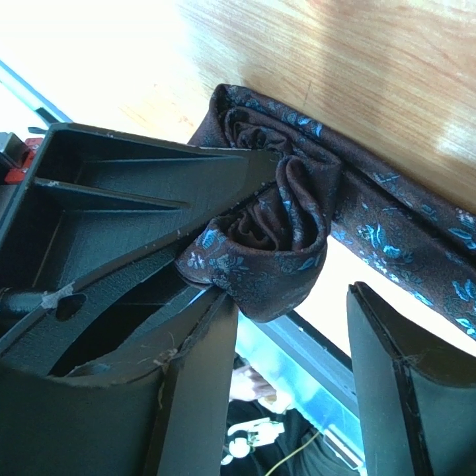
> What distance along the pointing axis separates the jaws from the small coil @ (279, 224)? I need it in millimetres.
7mm
